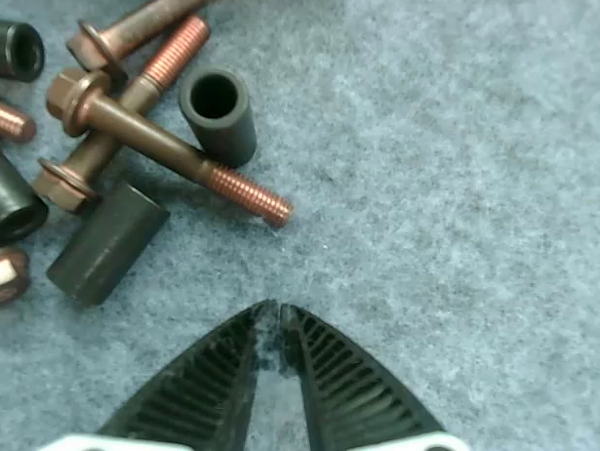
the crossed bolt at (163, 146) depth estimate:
13.0 cm.
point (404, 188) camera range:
14.3 cm.
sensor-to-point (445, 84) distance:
14.9 cm.
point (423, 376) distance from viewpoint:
13.5 cm.
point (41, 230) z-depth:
14.0 cm.
